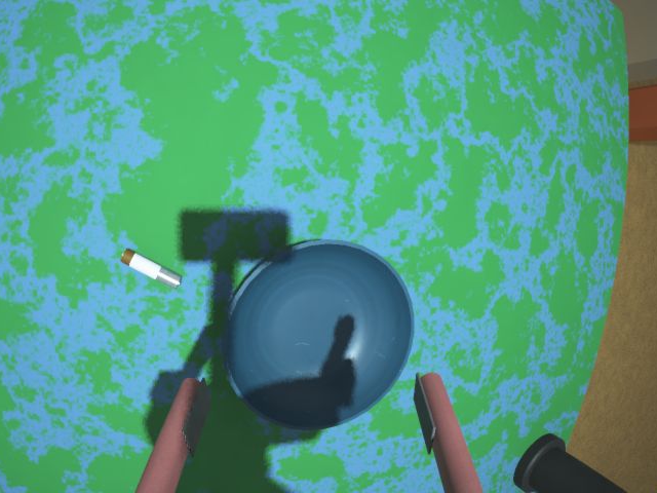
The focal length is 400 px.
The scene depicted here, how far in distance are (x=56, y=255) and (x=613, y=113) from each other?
2.107 feet

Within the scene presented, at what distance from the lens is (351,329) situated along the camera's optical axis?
31.5 centimetres

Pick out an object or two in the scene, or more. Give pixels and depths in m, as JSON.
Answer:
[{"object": "bowl", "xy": [317, 335], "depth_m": 0.306}, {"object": "battery", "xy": [150, 268], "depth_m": 0.252}]

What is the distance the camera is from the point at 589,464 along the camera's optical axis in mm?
1654

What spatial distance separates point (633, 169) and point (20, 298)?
209.6 centimetres

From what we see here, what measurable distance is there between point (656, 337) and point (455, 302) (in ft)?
7.71

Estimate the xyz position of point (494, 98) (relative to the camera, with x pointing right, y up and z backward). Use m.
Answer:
(0.162, 0.145, -0.346)

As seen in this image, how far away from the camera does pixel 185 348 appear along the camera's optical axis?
0.904 ft

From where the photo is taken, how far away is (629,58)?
32.34 inches

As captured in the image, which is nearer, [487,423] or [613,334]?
[487,423]

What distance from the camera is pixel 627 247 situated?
1.48 metres

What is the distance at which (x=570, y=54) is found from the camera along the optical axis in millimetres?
384

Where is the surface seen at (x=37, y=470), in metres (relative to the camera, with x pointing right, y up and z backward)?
(-0.251, -0.194, -0.238)

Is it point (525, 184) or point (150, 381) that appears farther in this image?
point (525, 184)

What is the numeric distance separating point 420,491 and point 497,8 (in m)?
0.53

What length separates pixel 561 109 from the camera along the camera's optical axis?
15.05 inches

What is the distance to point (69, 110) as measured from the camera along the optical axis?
0.23m

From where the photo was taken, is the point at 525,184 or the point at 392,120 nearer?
the point at 392,120
